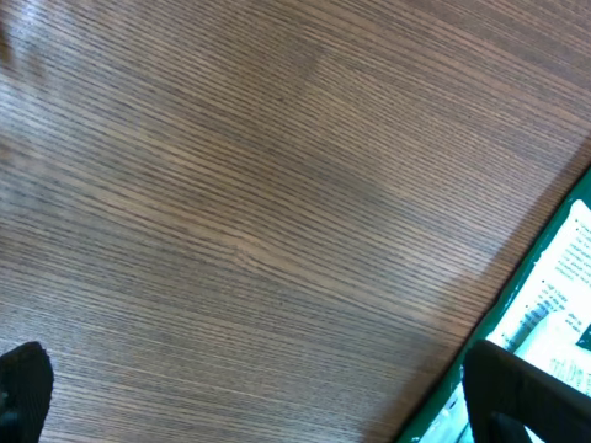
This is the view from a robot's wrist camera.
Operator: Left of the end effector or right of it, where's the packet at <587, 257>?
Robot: Right.
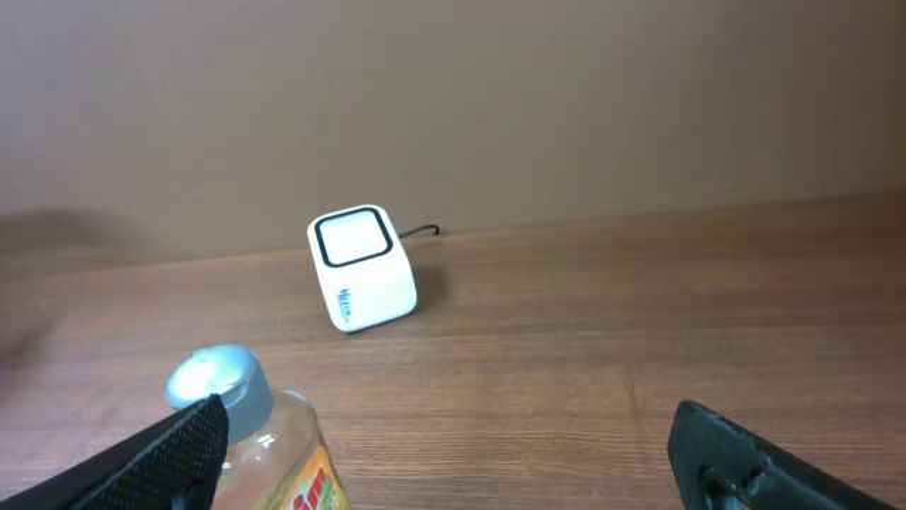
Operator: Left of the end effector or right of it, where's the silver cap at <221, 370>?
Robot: Left.
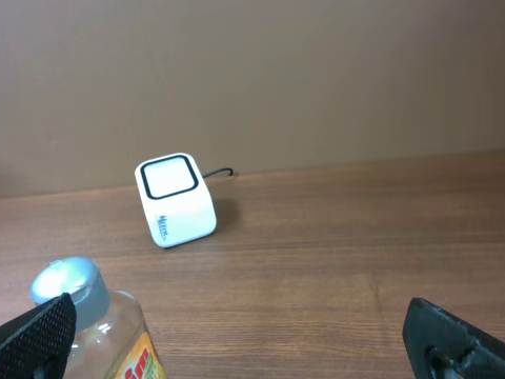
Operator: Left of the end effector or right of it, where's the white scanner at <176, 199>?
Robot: Left.
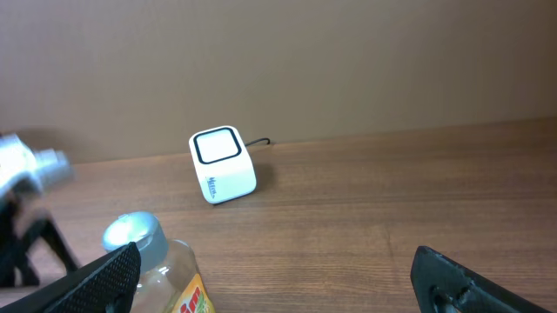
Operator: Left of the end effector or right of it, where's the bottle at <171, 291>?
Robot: Left.
